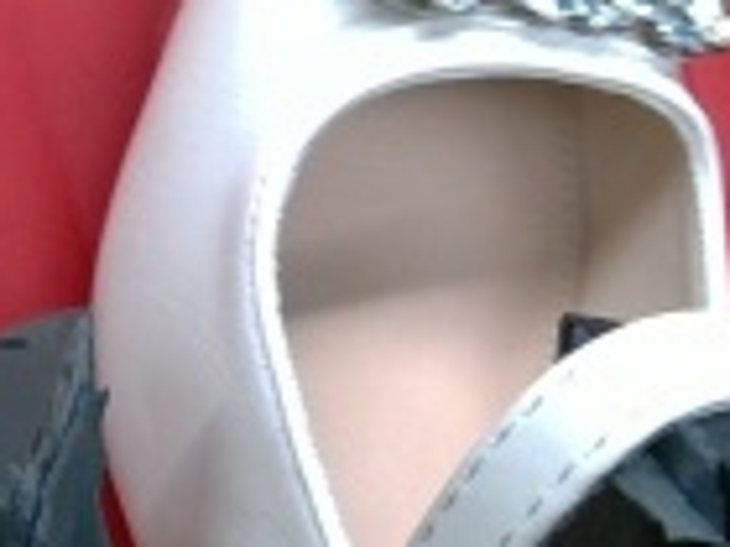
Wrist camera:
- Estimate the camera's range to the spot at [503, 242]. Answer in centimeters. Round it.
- 17 centimeters
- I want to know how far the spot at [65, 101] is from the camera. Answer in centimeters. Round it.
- 16 centimeters
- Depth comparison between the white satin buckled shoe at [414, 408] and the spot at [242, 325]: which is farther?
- The white satin buckled shoe at [414, 408]
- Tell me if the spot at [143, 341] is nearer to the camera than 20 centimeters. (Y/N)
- Y
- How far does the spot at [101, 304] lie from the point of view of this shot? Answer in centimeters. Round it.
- 14 centimeters
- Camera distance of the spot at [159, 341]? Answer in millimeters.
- 119 millimeters
